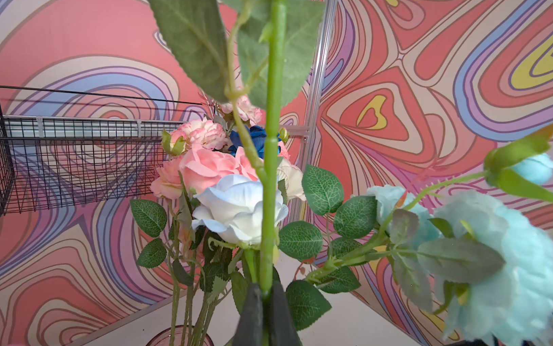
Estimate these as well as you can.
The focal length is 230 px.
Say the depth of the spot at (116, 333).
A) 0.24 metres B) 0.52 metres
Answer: B
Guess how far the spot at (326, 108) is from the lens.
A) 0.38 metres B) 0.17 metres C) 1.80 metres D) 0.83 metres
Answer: D
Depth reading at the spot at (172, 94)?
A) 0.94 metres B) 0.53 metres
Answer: B
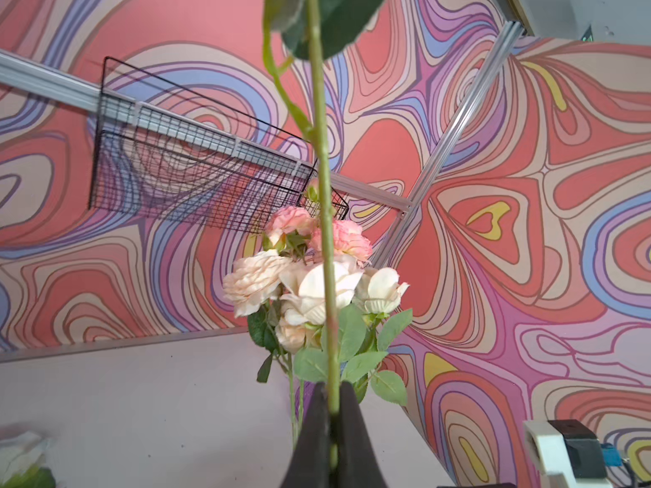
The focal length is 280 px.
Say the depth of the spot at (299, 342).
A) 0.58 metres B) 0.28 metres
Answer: B
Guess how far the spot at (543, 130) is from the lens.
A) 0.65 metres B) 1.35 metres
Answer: A
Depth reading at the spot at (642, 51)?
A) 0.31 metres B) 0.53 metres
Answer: B
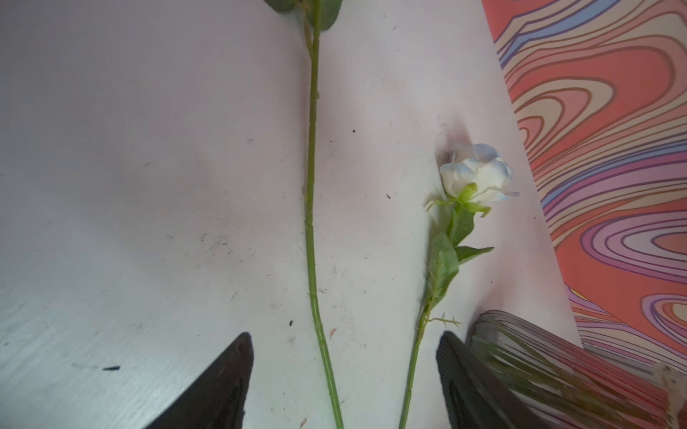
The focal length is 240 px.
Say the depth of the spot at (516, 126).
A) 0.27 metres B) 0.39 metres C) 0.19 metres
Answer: B
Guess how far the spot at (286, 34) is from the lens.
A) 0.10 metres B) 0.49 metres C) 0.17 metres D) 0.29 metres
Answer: C
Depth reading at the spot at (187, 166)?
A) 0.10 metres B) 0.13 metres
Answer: B
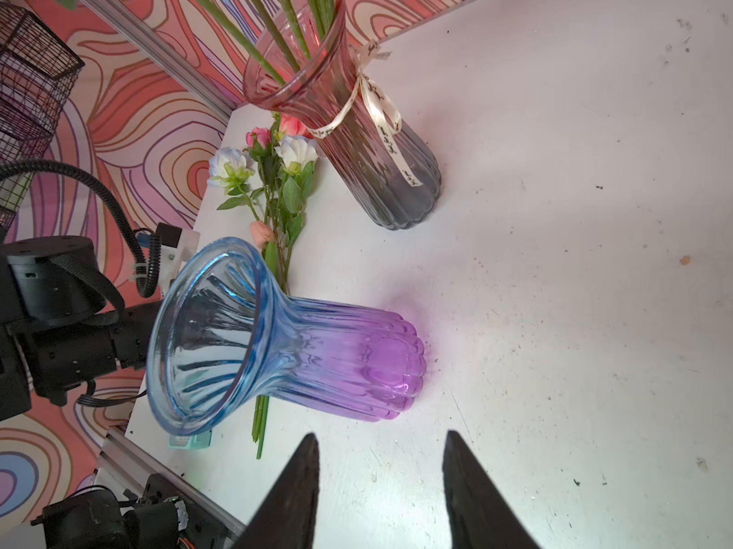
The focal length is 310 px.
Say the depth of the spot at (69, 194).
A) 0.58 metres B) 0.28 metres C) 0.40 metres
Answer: A
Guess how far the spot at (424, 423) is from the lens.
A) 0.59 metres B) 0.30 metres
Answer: B
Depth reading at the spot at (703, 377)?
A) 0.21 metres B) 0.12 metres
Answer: A
